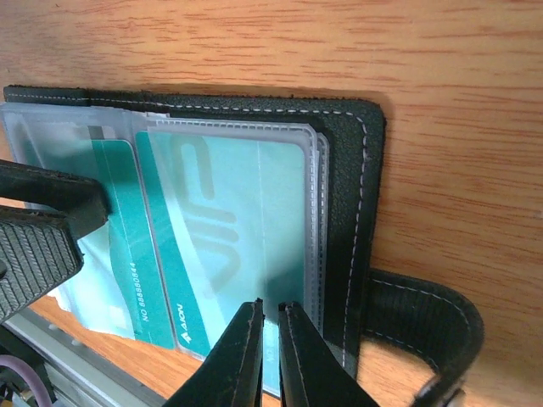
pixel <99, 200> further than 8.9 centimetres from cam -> Yes
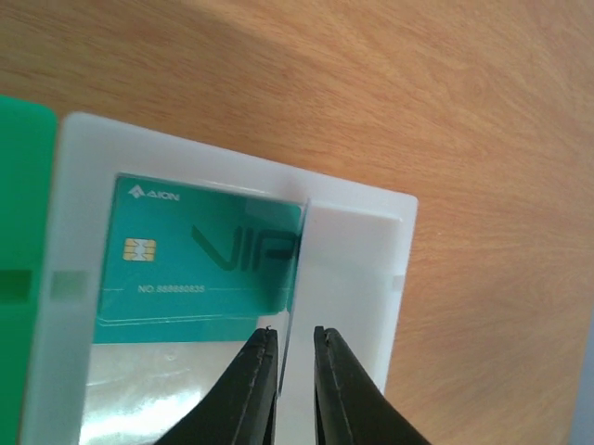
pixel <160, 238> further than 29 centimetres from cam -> No
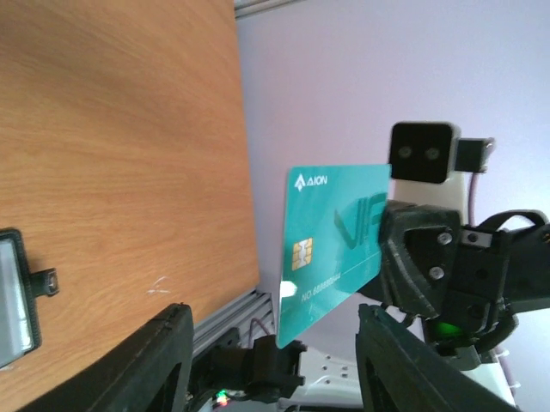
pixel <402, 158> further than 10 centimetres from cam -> Yes
